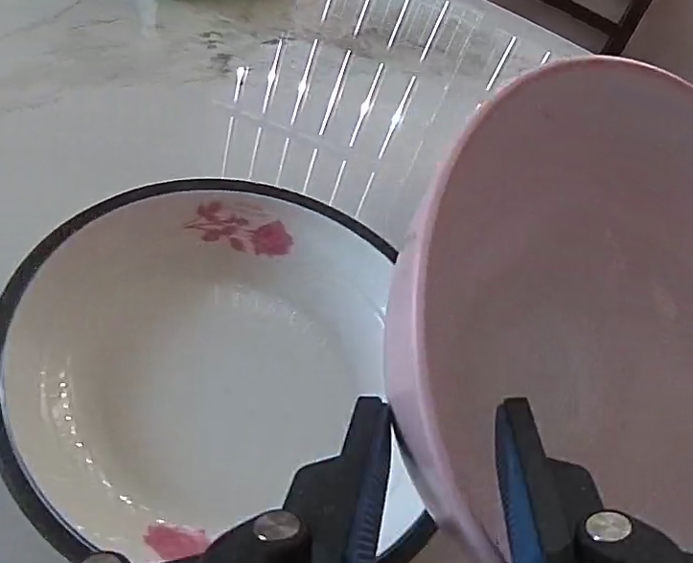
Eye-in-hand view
Looking through the camera, the spot at pixel column 292, row 422 is about 24 cm away.
The spot at pixel column 233, row 143 sits deeper in the scene than the spot at pixel column 638, row 284, by 18 cm.
The range from the camera to the spot at pixel column 414, row 407 is 10 cm.
The distance separating the spot at pixel column 233, row 143 and the spot at pixel column 687, row 46 is roughly 113 cm.
